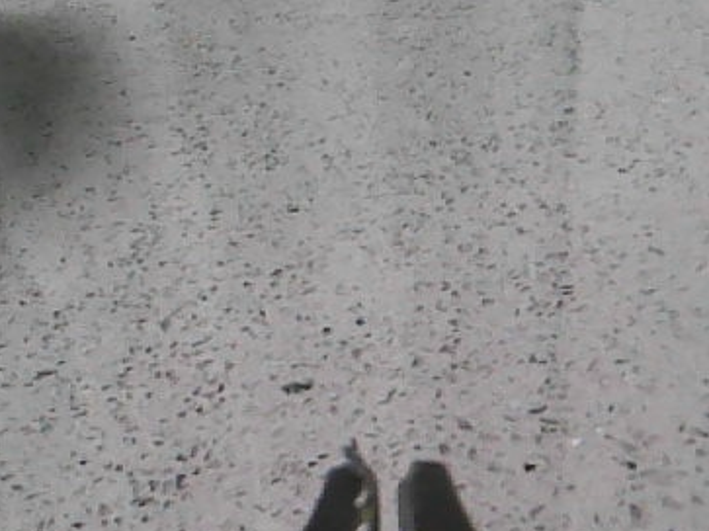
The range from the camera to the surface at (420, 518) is 0.096 m.
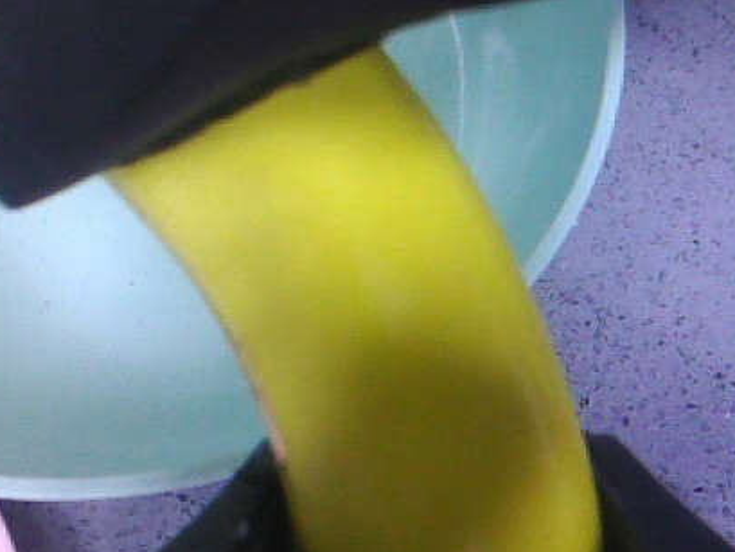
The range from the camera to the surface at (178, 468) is 0.156 m.
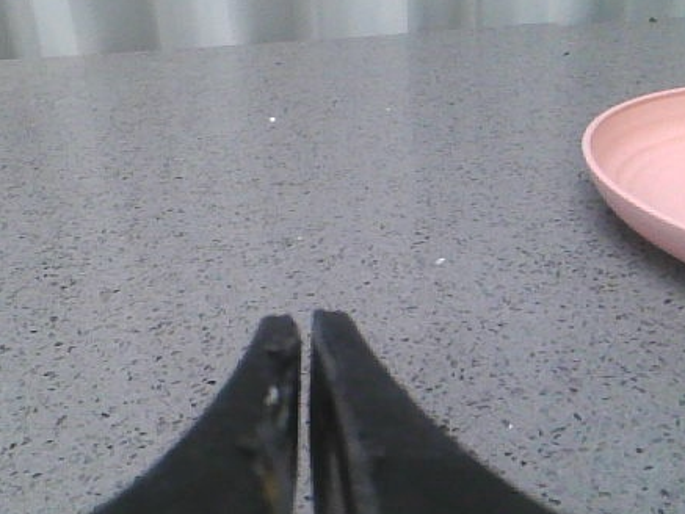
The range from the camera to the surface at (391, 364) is 0.259 m.
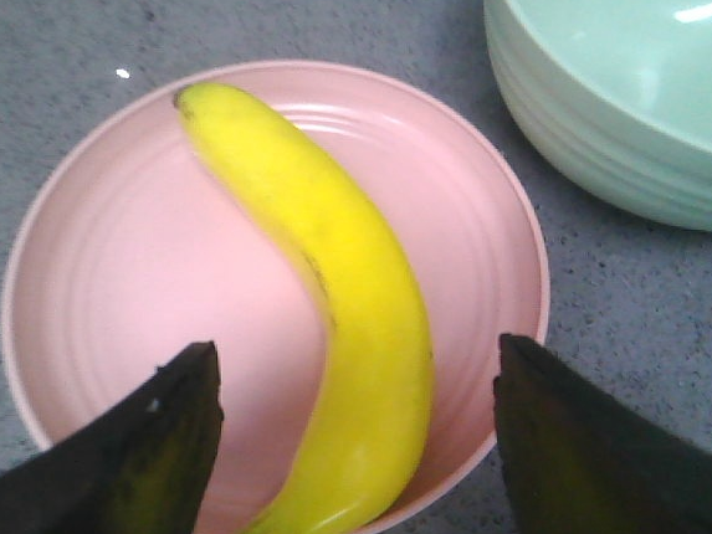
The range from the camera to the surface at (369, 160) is 0.271 m.
